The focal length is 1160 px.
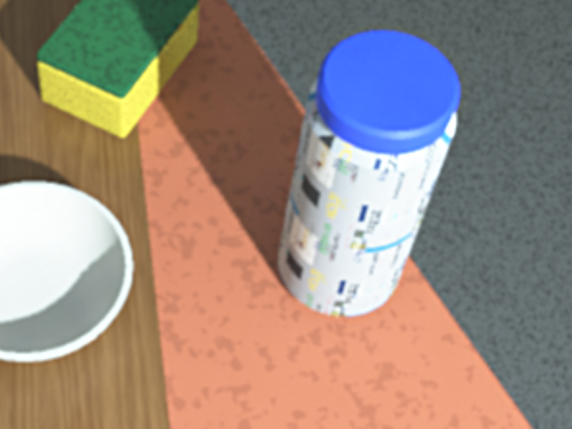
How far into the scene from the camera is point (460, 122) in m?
1.83

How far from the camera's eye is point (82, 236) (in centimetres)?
58.7

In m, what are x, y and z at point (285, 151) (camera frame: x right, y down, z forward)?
(-0.001, -0.035, 0.645)

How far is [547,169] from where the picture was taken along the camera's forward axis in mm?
1795

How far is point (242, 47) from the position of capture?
685 millimetres

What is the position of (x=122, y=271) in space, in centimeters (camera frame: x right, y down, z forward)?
(-8.0, 2.8, 56.5)

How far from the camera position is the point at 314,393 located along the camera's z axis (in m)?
0.56

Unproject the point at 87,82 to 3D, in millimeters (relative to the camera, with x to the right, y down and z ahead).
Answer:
(-105, -71, 611)

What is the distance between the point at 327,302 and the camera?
1.883ft

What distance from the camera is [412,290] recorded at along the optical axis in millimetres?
603

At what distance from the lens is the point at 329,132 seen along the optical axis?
1.593ft

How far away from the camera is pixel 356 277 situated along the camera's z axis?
552mm
